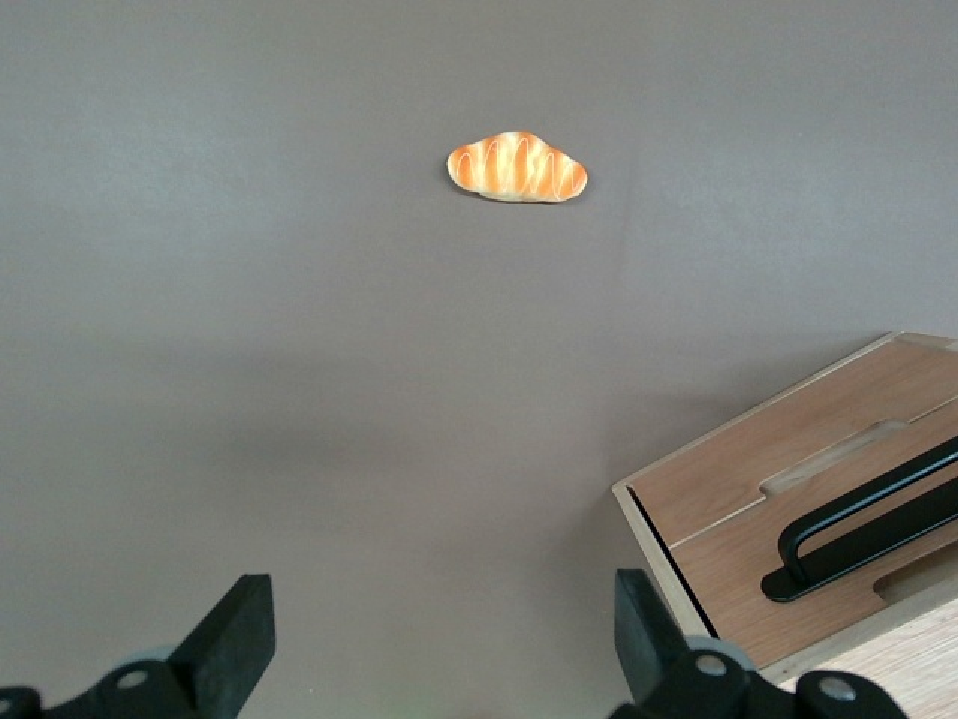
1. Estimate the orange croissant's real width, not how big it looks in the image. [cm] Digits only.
6.5
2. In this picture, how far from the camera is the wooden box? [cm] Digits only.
46.3
